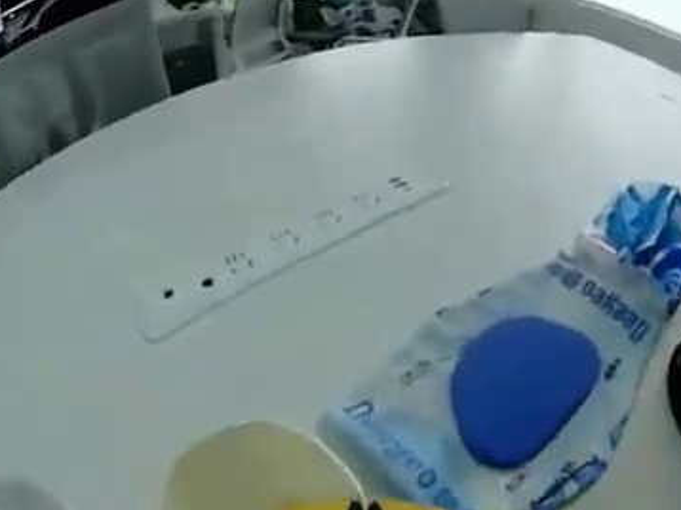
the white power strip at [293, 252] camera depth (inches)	13
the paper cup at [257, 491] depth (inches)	5
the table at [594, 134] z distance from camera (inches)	16
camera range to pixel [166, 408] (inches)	9
